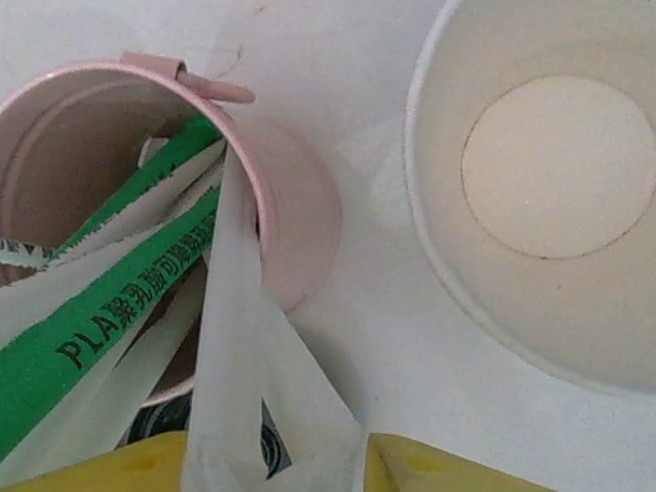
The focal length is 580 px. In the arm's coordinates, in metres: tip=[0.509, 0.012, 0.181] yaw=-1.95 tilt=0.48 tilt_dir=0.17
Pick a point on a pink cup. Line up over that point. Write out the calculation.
Pink cup: pixel (56, 149)
Where the gripper would land: (283, 460)
Offset right in the picture ≈ -0.098 m
Offset up in the picture ≈ 0.060 m
Picture right, in the arm's axes = (cos(yaw), sin(yaw)) = (cos(-1.95), sin(-1.95)) = (-0.370, -0.929)
Picture up, in the arm's axes = (-sin(yaw), cos(yaw)) = (0.929, -0.370)
Move = offset right × picture right + offset up × picture up = -0.098 × (-0.370, -0.929) + 0.060 × (0.929, -0.370) = (0.092, 0.069) m
New position = tip + move = (0.509, 0.012) + (0.092, 0.069) = (0.601, 0.081) m
Distance to move = √(0.092² + 0.069²) = 0.115 m
Lined up before moving (within 0.02 m)? 0.115 ≥ 0.02, so no
